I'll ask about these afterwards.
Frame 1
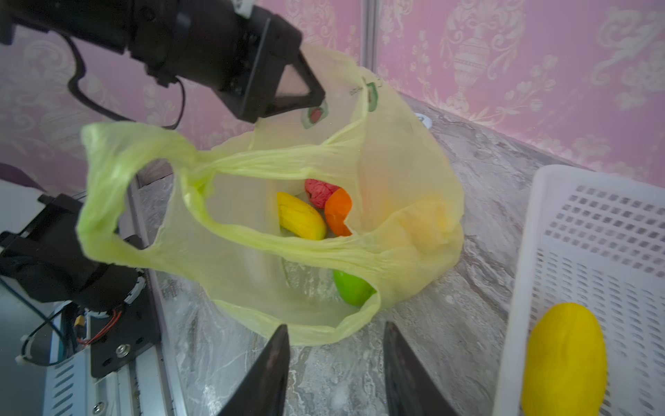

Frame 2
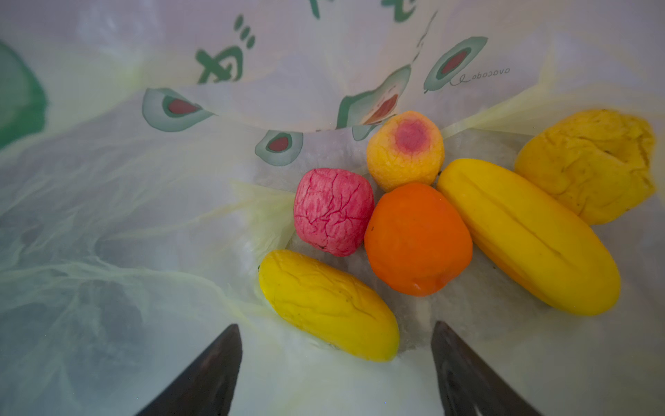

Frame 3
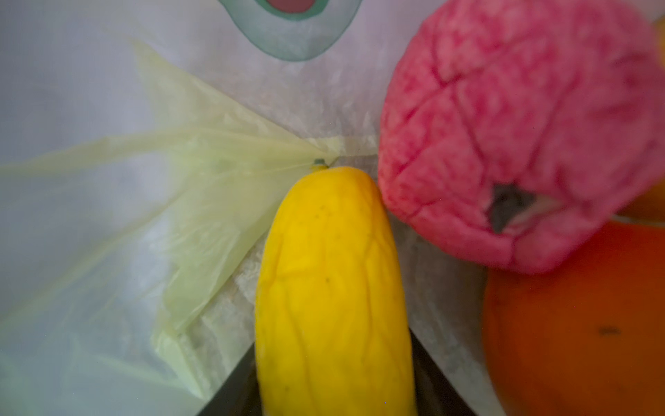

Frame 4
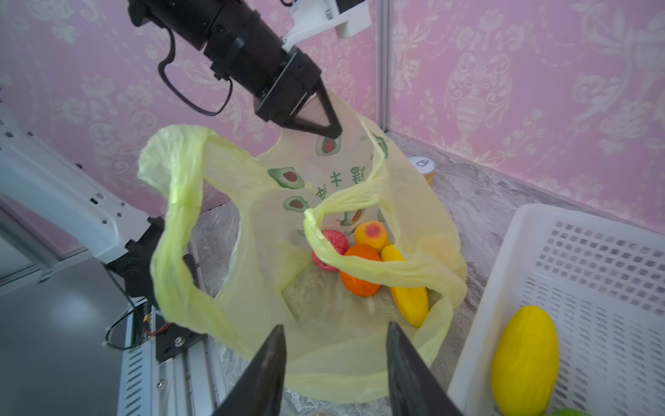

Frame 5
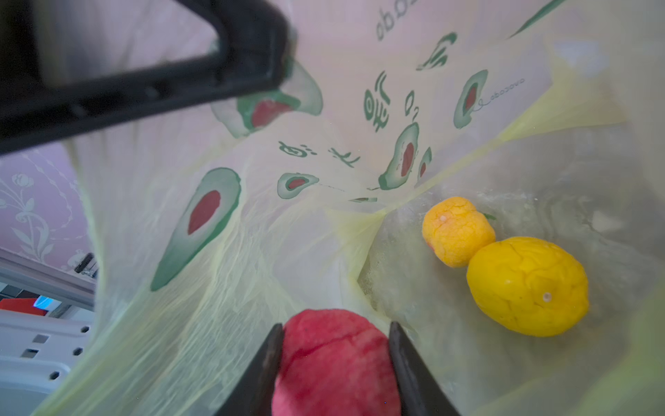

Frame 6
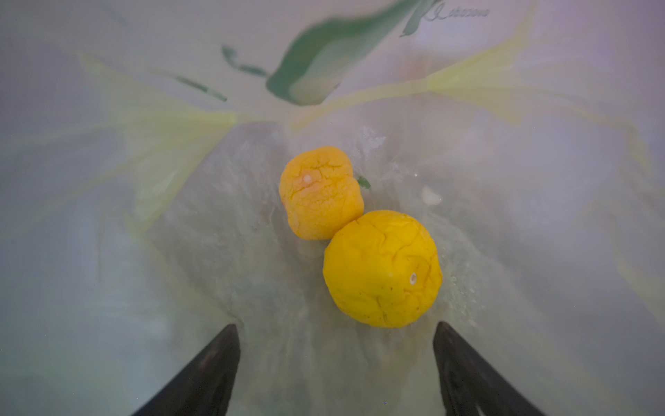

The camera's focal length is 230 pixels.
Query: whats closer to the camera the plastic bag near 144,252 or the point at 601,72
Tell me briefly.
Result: The plastic bag near 144,252, by the look of it.
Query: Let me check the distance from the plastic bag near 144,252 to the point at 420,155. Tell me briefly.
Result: Straight line: 259 mm.
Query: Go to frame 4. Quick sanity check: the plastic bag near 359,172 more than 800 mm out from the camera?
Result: No
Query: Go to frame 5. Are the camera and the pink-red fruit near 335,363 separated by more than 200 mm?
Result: No
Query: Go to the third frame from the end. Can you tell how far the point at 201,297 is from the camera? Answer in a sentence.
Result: It's 109 mm away.
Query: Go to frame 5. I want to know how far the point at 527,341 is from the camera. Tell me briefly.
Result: Somewhere near 188 mm.
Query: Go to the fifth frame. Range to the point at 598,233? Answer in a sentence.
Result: It's roughly 200 mm from the lens.
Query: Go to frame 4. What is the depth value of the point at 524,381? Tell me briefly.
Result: Looks like 238 mm.
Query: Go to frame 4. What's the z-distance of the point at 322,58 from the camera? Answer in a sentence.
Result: It's about 695 mm away.
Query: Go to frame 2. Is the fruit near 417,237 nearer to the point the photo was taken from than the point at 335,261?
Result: Yes
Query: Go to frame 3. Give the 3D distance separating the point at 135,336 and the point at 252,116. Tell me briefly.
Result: Roughly 106 mm.
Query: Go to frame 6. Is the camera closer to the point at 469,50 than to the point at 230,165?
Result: No
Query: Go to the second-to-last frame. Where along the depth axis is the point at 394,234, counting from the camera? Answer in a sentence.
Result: It's roughly 320 mm from the lens.
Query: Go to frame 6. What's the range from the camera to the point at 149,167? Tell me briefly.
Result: Somewhere near 215 mm.
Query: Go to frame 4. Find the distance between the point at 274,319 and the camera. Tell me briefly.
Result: 340 mm or so.
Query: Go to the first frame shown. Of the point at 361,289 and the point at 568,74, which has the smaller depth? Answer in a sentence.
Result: It's the point at 361,289.
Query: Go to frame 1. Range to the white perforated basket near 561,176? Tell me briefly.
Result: Approximately 292 mm.
